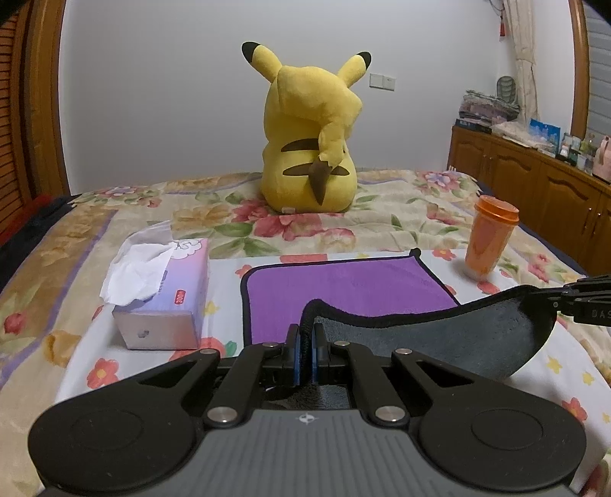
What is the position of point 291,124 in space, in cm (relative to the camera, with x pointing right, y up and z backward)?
(-4.1, 32.1, -59.7)

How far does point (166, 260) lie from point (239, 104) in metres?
1.399

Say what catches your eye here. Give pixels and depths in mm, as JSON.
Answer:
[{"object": "floral bedspread", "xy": [401, 214], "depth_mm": 710}, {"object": "yellow plush toy", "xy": [309, 142], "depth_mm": 607}]

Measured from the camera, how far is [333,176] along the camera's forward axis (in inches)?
24.80

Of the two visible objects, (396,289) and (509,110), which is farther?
(509,110)

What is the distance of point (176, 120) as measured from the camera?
1333 millimetres

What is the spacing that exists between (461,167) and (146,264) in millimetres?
2004

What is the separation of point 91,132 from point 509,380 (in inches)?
80.42

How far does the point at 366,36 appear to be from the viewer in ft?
4.191

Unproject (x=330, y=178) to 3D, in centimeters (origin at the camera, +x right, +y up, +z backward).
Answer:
(4.7, 19.6, -62.5)

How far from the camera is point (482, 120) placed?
4.705ft

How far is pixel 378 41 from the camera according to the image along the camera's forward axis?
4.264ft

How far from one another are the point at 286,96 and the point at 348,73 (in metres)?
0.256

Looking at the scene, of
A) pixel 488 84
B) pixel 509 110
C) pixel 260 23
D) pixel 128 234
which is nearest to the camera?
pixel 128 234

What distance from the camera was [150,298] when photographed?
0.855ft

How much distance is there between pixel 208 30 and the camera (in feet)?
3.546

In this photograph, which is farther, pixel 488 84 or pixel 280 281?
pixel 488 84

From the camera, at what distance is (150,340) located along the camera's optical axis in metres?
0.267
